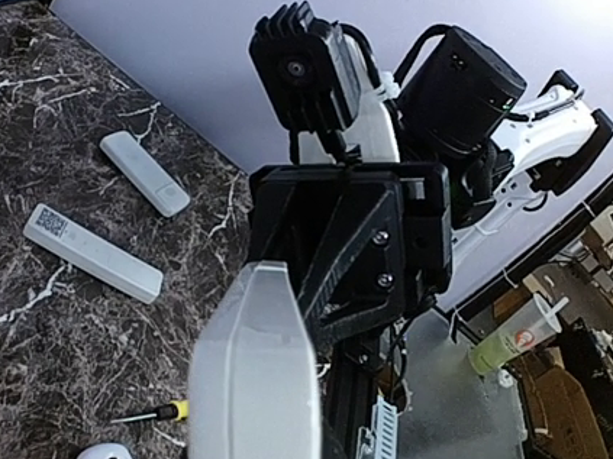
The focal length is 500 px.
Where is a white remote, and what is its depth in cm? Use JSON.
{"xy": [61, 236], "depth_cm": 45.3}
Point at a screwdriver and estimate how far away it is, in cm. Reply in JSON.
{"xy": [173, 411], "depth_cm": 40.5}
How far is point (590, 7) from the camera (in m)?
0.641
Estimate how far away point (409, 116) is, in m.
0.276
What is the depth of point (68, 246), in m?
0.452
